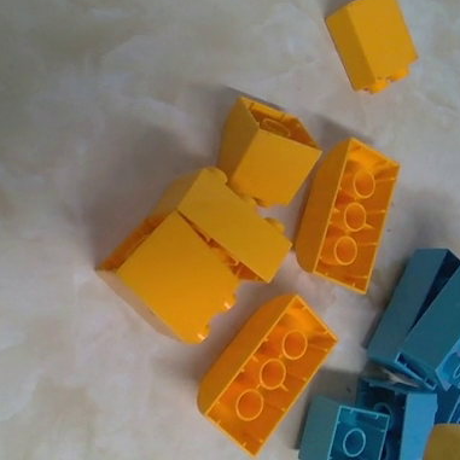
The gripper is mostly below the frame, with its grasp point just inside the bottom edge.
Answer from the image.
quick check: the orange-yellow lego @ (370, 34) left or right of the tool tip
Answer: right
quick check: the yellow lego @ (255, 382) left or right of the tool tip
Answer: right
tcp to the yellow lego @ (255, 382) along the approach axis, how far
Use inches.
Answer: 3.5 inches
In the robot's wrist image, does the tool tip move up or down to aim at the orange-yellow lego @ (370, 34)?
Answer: up
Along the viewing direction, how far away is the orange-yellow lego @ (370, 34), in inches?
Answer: 8.8 inches
